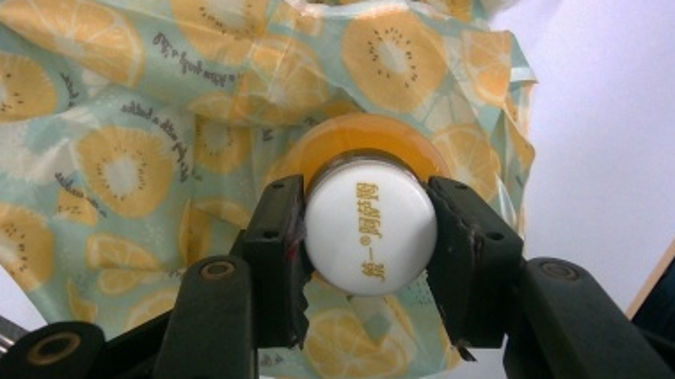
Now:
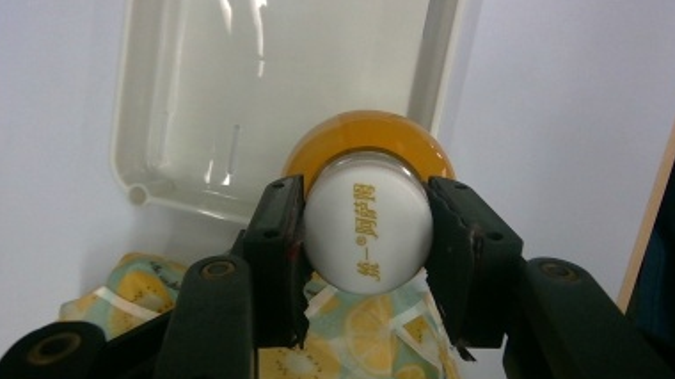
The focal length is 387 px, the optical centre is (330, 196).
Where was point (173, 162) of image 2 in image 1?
out of view
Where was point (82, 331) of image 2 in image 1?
on the gripper
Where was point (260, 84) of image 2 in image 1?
out of view
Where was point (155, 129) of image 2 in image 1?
out of view
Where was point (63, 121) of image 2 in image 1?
out of view
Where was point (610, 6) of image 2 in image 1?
out of view
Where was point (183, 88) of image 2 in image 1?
out of view
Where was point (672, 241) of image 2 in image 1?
out of view
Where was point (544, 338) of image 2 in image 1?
on the gripper
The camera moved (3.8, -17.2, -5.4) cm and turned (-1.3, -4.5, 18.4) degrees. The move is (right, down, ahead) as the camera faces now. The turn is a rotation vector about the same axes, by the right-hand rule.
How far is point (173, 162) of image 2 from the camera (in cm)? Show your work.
Same point in image 1: out of view, so can't triangulate
Depth by eye ≈ 28.8 cm
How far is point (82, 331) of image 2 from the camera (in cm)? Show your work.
Same point in image 1: it moves with the camera, so can't triangulate
Depth by eye ≈ 6.0 cm
